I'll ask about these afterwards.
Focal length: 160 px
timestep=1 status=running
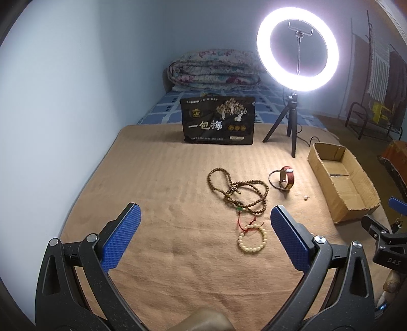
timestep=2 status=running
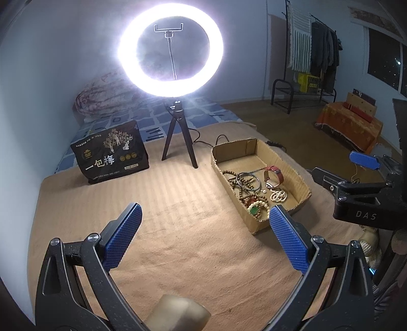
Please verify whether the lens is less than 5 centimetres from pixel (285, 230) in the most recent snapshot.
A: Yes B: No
B
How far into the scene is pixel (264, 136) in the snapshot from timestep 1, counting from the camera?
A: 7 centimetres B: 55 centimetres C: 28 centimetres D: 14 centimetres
B
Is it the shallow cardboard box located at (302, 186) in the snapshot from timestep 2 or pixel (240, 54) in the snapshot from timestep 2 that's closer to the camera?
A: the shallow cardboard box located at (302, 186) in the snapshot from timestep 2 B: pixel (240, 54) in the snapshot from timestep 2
A
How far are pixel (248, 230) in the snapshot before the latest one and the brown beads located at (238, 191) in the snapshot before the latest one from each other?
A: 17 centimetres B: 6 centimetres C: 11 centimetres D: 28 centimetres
C
